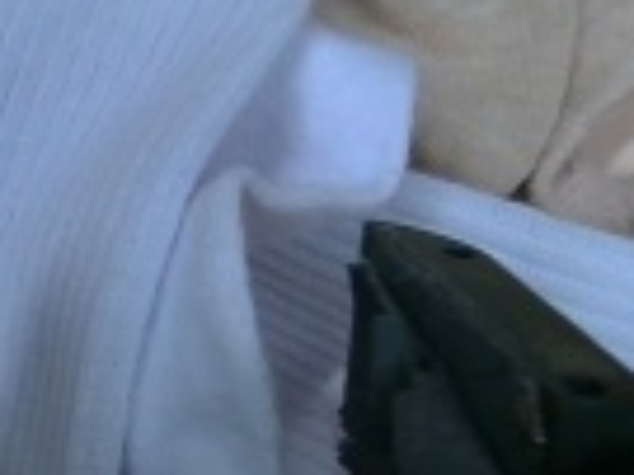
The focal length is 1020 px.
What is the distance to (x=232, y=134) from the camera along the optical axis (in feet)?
0.403

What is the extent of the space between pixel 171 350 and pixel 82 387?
1.1 cm

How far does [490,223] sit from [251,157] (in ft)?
0.123

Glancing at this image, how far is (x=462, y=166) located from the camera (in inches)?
6.20

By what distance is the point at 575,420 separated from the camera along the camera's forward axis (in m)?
0.075

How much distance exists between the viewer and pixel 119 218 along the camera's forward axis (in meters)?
0.114

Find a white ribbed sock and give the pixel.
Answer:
(63, 87)

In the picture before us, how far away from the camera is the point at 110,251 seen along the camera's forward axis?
11.3 centimetres

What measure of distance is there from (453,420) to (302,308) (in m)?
0.061

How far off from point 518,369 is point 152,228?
0.047 meters

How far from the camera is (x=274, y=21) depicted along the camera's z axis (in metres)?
0.129

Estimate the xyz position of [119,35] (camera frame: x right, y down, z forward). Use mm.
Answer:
(-25, -26, 129)

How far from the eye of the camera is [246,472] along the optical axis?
10.8 cm

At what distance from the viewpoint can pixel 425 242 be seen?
4.02 inches

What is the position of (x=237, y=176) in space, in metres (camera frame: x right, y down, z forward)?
(-0.009, -0.007, 0.116)

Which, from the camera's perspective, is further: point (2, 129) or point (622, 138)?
point (622, 138)

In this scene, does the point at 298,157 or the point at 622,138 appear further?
the point at 622,138
